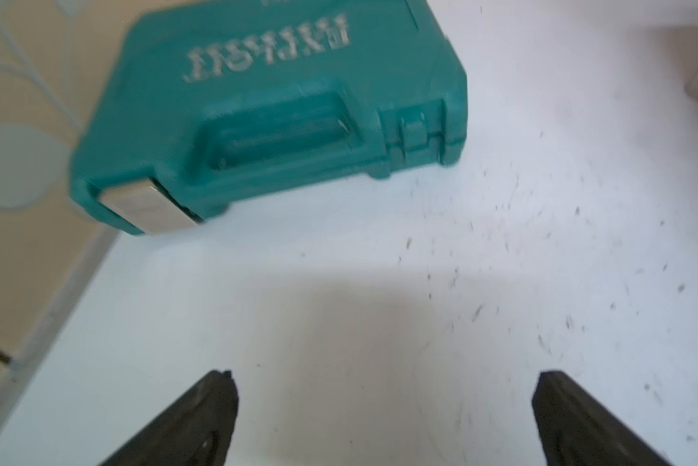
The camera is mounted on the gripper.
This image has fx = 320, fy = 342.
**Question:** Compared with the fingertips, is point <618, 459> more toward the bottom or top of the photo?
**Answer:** Point <618, 459> is closer to the bottom edge than the fingertips.

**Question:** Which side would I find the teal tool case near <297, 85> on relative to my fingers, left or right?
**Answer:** left

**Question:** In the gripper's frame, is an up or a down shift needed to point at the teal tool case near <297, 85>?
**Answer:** You'd move up.

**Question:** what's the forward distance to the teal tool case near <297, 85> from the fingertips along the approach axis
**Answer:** 14.9 cm in the pointing direction.

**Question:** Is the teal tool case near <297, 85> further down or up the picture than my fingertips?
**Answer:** In the picture, the teal tool case near <297, 85> appears further up.

